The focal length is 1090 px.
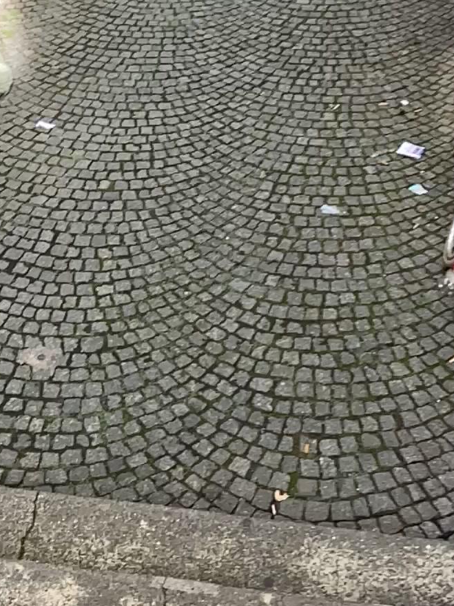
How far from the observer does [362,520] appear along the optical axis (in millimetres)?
3130

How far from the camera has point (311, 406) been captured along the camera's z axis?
3547 millimetres

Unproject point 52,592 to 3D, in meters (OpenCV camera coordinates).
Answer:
(-0.41, 0.67, 2.64)

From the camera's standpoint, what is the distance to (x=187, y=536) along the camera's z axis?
2.97 meters

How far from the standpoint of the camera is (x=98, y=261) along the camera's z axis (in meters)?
4.08

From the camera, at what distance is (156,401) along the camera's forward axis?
140 inches

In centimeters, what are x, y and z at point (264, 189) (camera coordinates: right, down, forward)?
(15, -46, 444)

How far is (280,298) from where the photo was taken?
3940 millimetres

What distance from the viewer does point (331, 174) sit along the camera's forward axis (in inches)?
178

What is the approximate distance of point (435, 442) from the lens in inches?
135

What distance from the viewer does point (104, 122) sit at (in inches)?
188

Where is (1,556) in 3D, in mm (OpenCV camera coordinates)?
(-564, 627, 2791)
